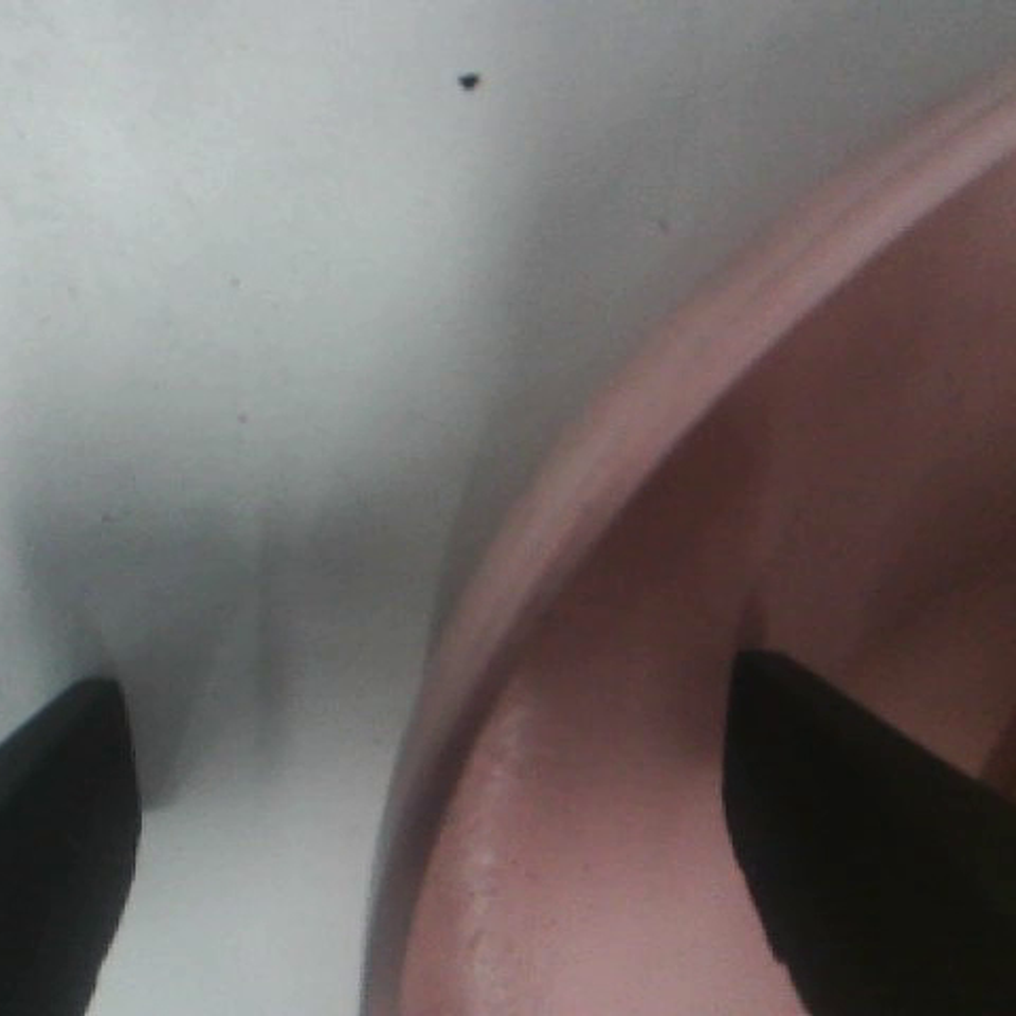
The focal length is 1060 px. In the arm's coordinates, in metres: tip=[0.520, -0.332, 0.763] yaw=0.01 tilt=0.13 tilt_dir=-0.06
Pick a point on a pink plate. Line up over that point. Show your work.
Pink plate: at (576, 487)
Going straight down, the gripper lands at: (408, 744)
Error right in the picture: about 0.015 m
Error up in the picture: about 0.032 m
Picture right, in the arm's axes = (cos(yaw), sin(yaw)) = (cos(0.01), sin(0.01)) = (1.000, 0.010)
Picture up, in the arm's axes = (-sin(yaw), cos(yaw)) = (-0.010, 1.000)
Move = error right * picture right + error up * picture up = 0.015 * (1.000, 0.010) + 0.032 * (-0.010, 1.000) = (0.015, 0.032) m
New position = tip + move = (0.520, -0.332) + (0.015, 0.032) = (0.535, -0.300) m
Distance to move = sqrt(0.015^2 + 0.032^2) = 0.035 m
Lined up before the move (within 0.02 m)? 0.035 >= 0.02, so no
